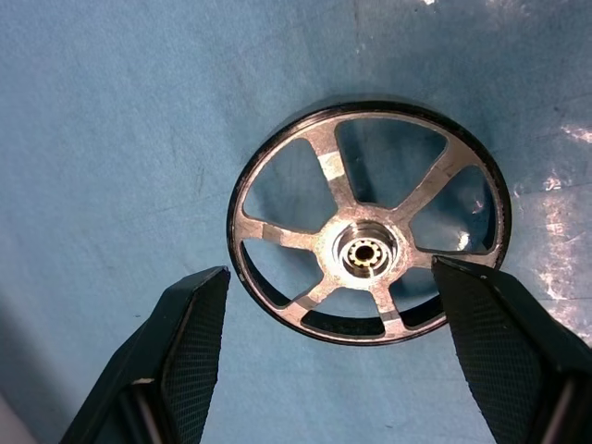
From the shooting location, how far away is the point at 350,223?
0.113 metres

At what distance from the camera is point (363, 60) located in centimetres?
11.0

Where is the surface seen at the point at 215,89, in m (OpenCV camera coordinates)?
(-0.030, -0.050, 0.131)

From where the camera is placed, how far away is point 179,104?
14.0cm

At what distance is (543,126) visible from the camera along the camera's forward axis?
10.0 cm

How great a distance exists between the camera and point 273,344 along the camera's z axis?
0.169 metres

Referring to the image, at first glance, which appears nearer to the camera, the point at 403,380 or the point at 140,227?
the point at 403,380

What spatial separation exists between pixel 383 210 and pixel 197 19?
91 millimetres

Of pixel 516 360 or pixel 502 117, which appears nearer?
pixel 516 360

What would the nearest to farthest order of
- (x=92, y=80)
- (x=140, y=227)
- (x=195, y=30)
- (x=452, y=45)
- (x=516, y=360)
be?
1. (x=516, y=360)
2. (x=452, y=45)
3. (x=195, y=30)
4. (x=92, y=80)
5. (x=140, y=227)

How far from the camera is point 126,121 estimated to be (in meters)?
0.154

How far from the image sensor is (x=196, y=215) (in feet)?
0.529

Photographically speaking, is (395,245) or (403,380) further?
(403,380)

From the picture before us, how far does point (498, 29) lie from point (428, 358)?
0.357ft

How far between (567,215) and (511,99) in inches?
1.53

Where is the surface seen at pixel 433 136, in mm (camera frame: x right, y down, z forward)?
(41, -27, 110)

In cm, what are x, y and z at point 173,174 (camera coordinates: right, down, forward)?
(-5.3, -2.2, 15.6)

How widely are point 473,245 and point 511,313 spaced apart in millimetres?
53

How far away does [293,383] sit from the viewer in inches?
7.02

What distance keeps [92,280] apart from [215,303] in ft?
0.529

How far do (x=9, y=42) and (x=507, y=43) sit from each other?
197mm

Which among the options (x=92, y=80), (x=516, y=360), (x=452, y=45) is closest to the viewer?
(x=516, y=360)

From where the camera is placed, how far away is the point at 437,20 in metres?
0.099
